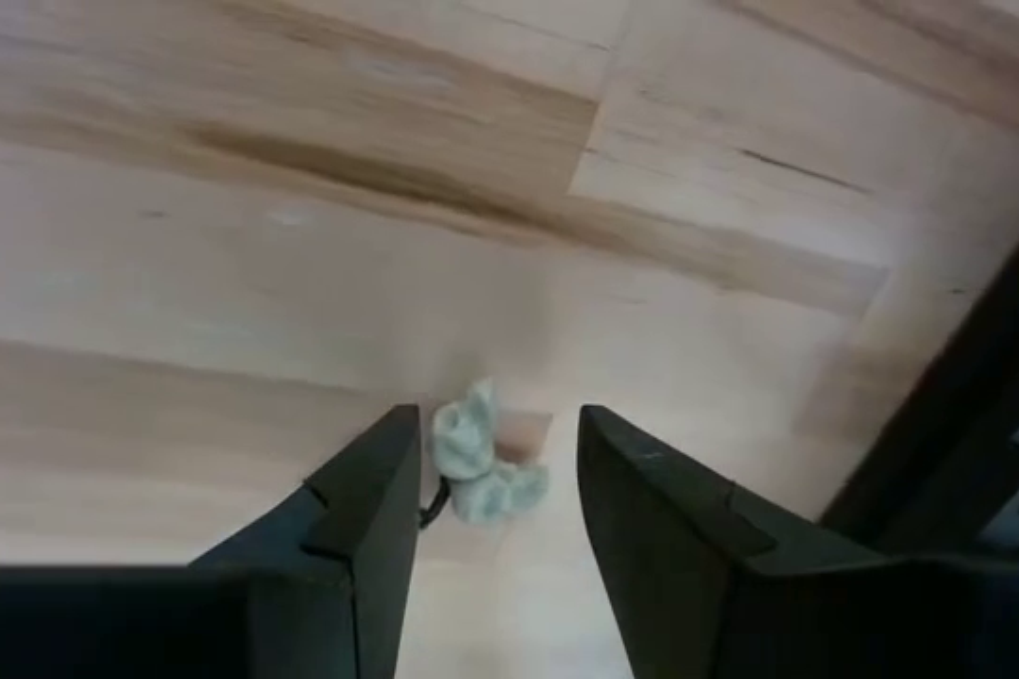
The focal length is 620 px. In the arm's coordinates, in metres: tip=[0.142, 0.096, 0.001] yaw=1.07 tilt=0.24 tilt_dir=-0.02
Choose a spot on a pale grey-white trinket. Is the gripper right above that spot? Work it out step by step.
Pale grey-white trinket: pixel (480, 459)
Going straight down, the gripper lands at: (506, 410)
Error right in the image ≈ -0.006 m
Error up in the image ≈ -0.006 m
Image right, in the arm's axes = (cos(yaw), sin(yaw)) = (cos(1.07), sin(1.07)) = (0.480, 0.877)
Image up, in the arm's axes = (-sin(yaw), cos(yaw)) = (-0.877, 0.480)
Move = error right × image right + error up × image up = -0.006 × (0.480, 0.877) + (-0.006) × (-0.877, 0.480) = (0.002, -0.008) m
Goal = tip + move = (0.142, 0.096) + (0.002, -0.008) = (0.144, 0.088) m
Distance to move = √(0.002² + (-0.008)²) = 0.008 m
Lined up (within 0.02 m)? 0.008 < 0.02, so yes
